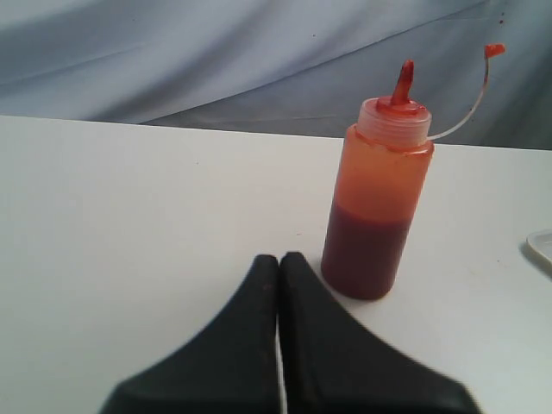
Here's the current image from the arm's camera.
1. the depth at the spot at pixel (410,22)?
42.8 inches
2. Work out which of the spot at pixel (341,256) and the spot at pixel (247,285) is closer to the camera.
the spot at pixel (247,285)
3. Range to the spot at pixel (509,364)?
13.4 inches
